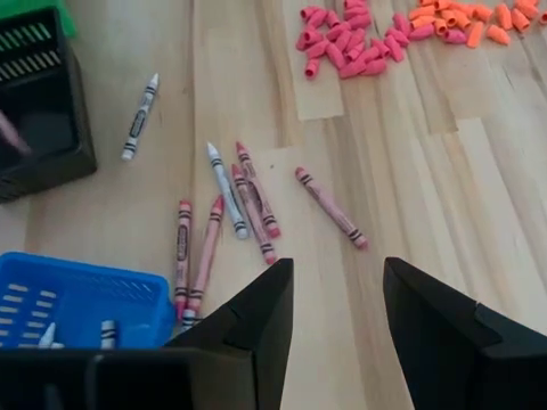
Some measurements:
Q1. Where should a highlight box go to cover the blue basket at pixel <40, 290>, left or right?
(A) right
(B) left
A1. B

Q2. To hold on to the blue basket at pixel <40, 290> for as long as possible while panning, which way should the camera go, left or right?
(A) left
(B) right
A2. A

